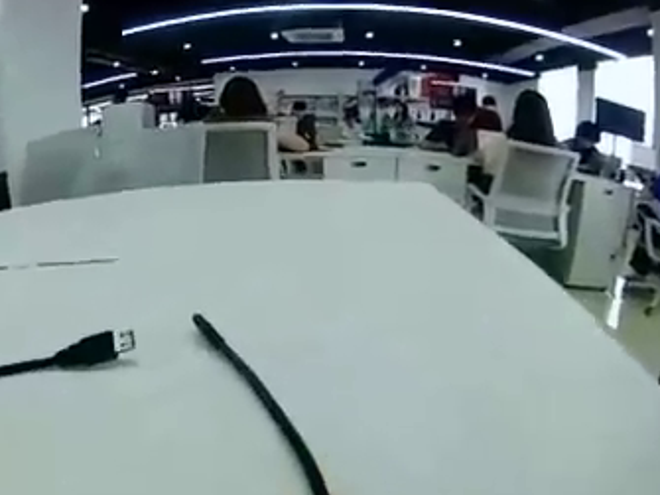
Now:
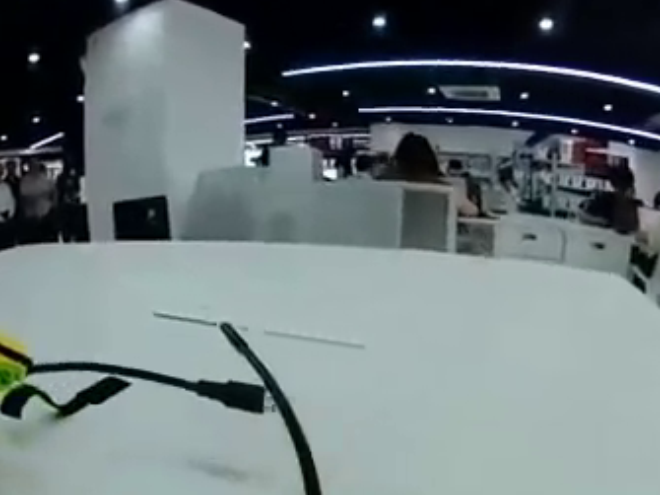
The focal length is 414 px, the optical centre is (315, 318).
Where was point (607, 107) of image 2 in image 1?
[457, 43]
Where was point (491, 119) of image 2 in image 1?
[336, 60]
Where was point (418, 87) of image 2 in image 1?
[261, 34]
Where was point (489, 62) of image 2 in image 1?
[333, 4]
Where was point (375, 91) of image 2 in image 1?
[217, 42]
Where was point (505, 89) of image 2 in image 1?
[349, 30]
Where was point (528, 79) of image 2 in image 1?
[374, 19]
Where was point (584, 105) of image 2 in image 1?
[433, 42]
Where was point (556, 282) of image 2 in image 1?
[348, 192]
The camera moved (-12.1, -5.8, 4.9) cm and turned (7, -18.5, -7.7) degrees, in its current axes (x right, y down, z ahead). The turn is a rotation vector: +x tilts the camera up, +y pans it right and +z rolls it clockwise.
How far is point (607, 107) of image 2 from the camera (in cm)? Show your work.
In image 1: (457, 43)
Lens distortion: too large to triangulate
Estimated depth ≈ 458.4 cm
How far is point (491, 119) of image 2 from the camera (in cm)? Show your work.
In image 1: (336, 60)
Lens distortion: too large to triangulate
Estimated depth ≈ 530.6 cm
